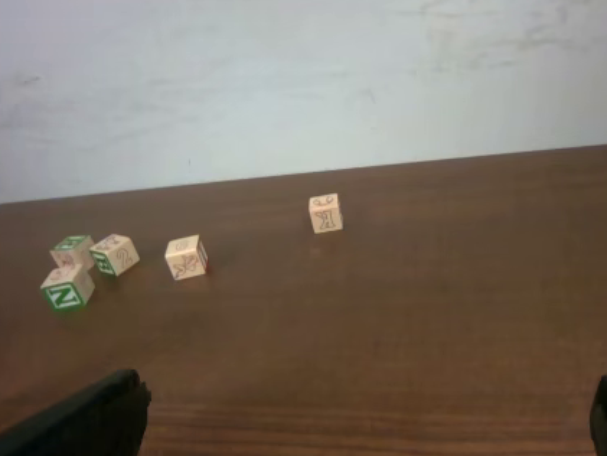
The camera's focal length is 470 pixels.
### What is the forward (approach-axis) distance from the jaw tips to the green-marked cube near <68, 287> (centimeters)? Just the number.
29.6

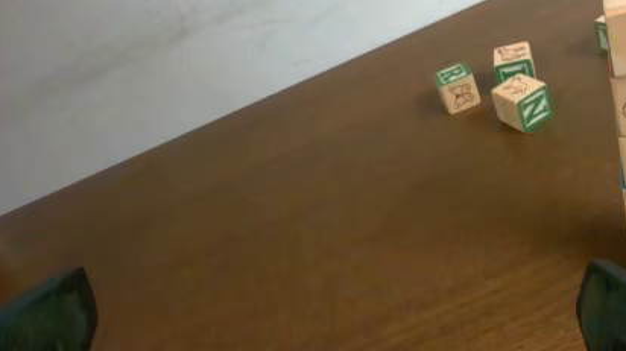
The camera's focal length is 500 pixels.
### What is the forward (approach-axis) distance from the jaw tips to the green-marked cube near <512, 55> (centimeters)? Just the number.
33.0

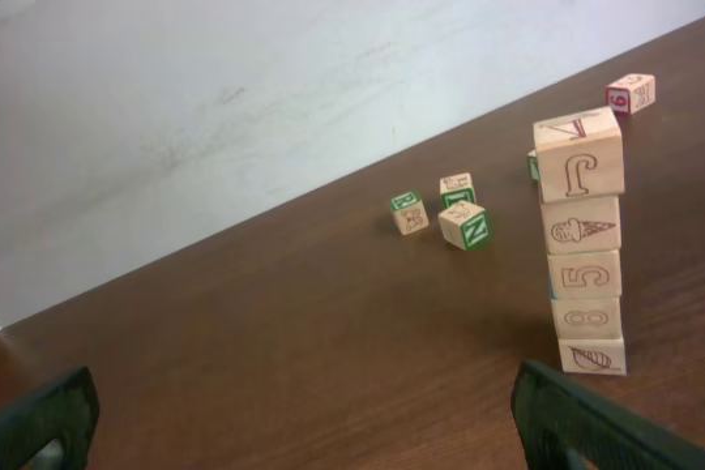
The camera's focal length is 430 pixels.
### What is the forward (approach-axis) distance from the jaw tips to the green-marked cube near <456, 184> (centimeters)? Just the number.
33.0

